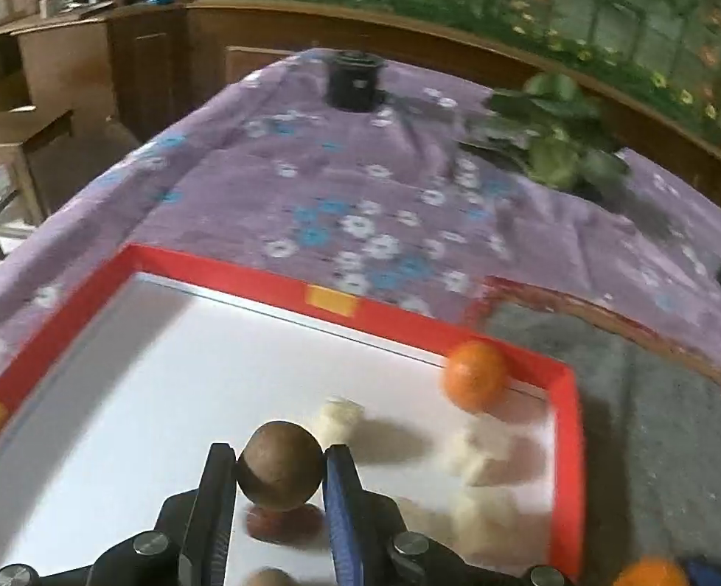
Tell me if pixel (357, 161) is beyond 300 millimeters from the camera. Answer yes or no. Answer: Yes
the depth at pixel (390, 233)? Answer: Roughly 333 millimeters
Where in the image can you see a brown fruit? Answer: (281, 464)
